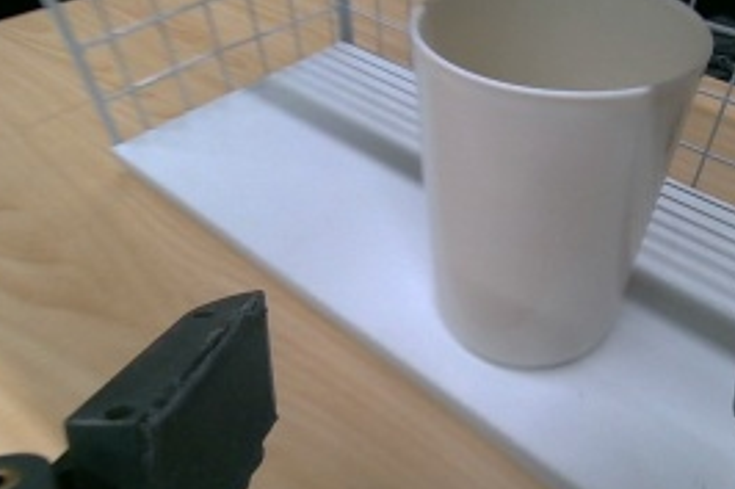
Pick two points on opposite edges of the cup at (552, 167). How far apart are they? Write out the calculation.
True size: about 6.3 cm
Endpoints: (425, 123), (654, 203)
Size in pixels = sqrt((654 - 425)^2 + (203 - 123)^2) = 243 px
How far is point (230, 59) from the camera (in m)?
0.384
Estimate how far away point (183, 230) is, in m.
0.271
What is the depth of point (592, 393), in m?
0.192
